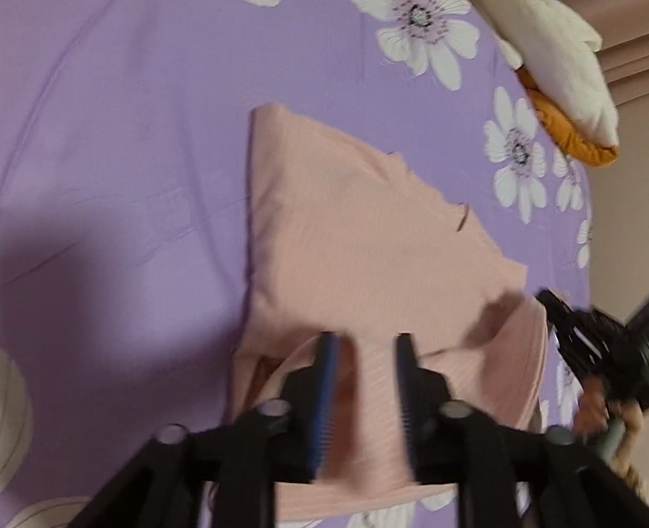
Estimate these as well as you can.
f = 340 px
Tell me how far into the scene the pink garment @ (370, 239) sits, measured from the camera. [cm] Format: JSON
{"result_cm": 24.8}
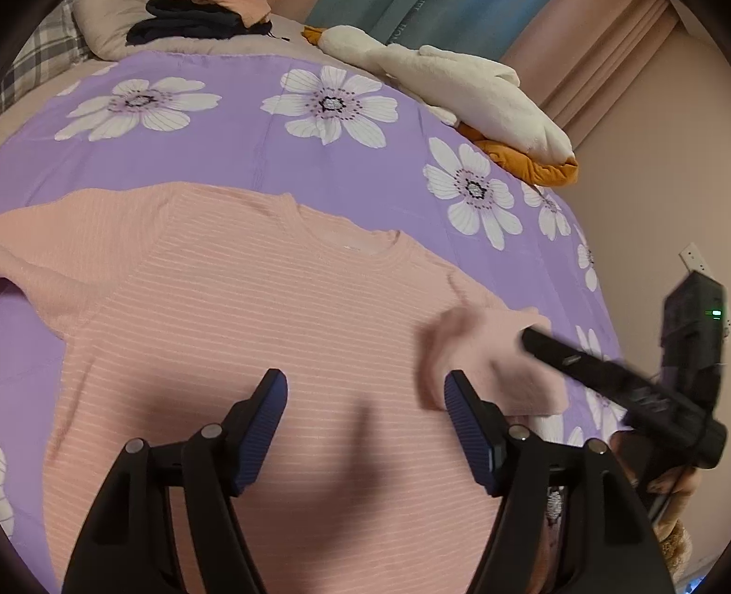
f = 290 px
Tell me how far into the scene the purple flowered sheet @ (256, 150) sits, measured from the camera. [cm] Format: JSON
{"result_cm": 28.7}
